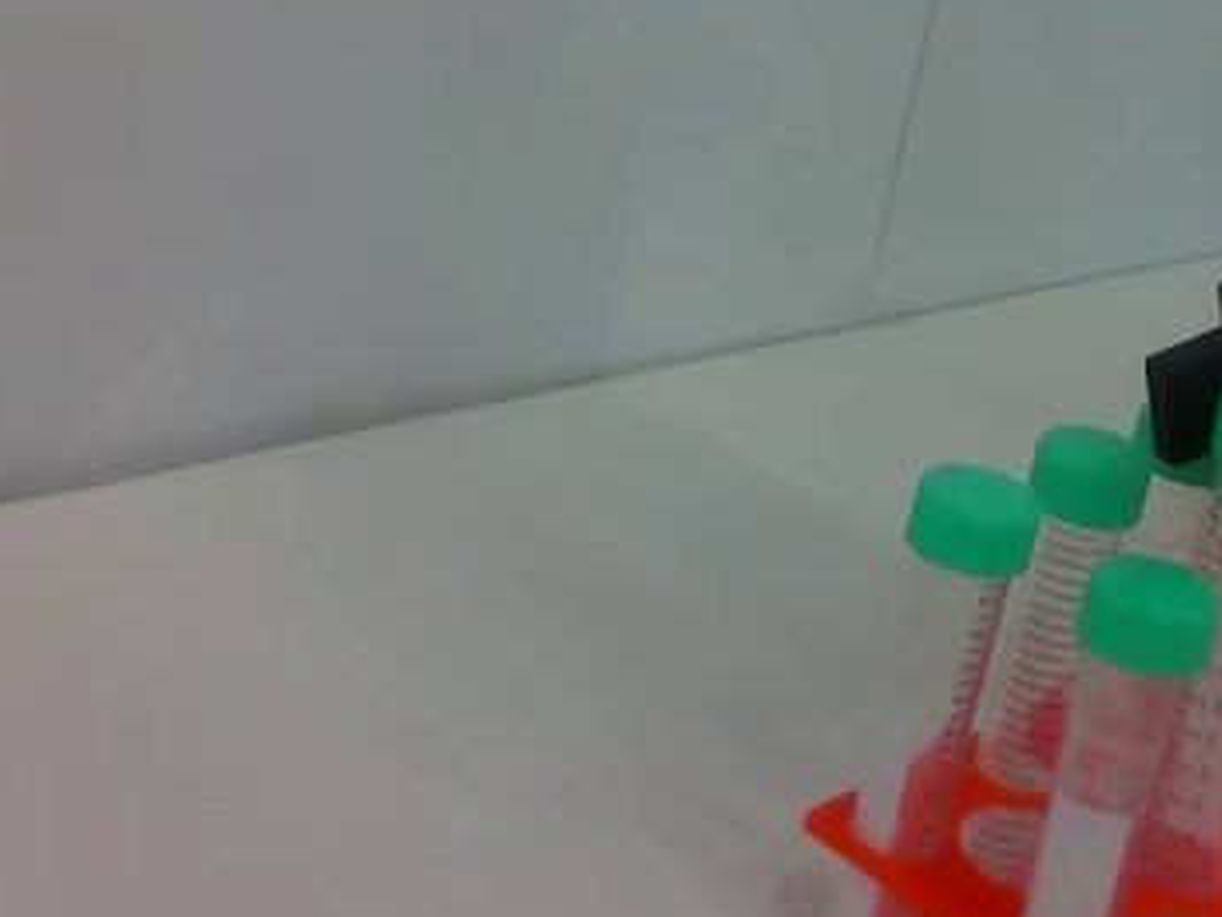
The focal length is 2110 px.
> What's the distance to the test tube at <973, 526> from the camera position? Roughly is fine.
It's 0.34 metres away.
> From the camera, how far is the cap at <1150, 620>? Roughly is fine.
Around 0.32 metres.
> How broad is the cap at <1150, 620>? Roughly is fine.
About 0.02 metres across.
